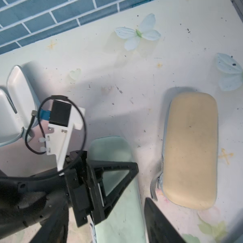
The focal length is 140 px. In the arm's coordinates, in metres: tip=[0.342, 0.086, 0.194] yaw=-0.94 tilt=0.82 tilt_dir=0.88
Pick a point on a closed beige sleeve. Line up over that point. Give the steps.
Closed beige sleeve: pixel (190, 147)
Going straight down, the gripper lands at: (120, 191)
Gap right in the picture: about 0.105 m
Gap up in the picture: about 0.057 m
Picture right, in the arm's axes = (cos(yaw), sin(yaw)) = (cos(-0.94), sin(-0.94)) = (0.590, -0.808)
Picture up, in the arm's axes = (-sin(yaw), cos(yaw)) = (0.808, 0.590)
Move = gap right * picture right + gap up * picture up = 0.105 * (0.590, -0.808) + 0.057 * (0.808, 0.590) = (0.108, -0.051) m
Goal = tip + move = (0.342, 0.086) + (0.108, -0.051) = (0.450, 0.035) m
Distance to move = sqrt(0.108^2 + (-0.051)^2) = 0.119 m
Lined up before the move (within 0.02 m)? 0.119 >= 0.02, so no
